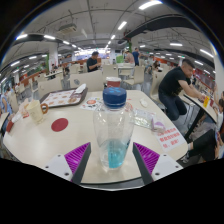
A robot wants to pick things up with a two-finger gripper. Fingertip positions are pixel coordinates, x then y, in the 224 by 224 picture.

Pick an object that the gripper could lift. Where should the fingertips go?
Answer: [[148, 122], [167, 130]]

